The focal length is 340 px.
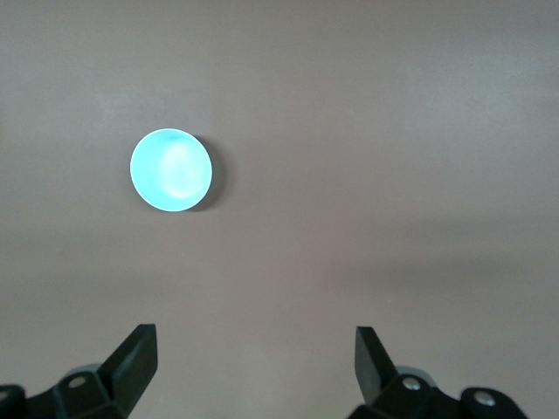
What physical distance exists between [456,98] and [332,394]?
527mm

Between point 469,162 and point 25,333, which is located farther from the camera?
point 25,333

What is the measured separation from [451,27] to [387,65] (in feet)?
0.339

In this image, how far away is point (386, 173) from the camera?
52.2 centimetres

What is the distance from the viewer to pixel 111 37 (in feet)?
1.629

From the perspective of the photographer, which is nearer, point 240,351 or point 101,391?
point 101,391

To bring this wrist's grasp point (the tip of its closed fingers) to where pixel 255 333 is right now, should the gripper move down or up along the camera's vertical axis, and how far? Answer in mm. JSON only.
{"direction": "down", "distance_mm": 149}

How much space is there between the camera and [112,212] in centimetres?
54.2

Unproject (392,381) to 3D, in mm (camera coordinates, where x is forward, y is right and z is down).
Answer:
(108, 36, 55)

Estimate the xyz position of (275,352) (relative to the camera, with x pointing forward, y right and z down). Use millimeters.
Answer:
(577, -11, 242)

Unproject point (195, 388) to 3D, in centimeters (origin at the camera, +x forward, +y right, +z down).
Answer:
(59.4, -15.3, 31.4)

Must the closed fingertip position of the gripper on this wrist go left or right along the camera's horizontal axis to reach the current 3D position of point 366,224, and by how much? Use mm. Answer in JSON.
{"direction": "right", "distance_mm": 145}

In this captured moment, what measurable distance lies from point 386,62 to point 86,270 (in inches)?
22.84

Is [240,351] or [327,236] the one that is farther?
[240,351]

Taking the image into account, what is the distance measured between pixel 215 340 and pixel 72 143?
39.5cm

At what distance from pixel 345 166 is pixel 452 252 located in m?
0.223

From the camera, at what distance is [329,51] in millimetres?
494

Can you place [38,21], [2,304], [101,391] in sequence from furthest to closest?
[2,304] > [38,21] > [101,391]

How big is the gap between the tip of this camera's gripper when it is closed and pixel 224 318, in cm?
43.2

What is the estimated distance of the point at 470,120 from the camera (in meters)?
0.505

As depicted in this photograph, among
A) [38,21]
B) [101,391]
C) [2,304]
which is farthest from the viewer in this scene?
[2,304]

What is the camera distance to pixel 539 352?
56.2 cm

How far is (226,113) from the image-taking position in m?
0.512

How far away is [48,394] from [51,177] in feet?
1.751

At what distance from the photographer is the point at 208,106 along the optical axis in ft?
1.677

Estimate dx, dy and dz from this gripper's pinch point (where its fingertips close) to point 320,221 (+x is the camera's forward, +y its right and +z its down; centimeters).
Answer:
(37.3, 7.3, -4.3)

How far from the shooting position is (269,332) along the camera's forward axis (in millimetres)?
571
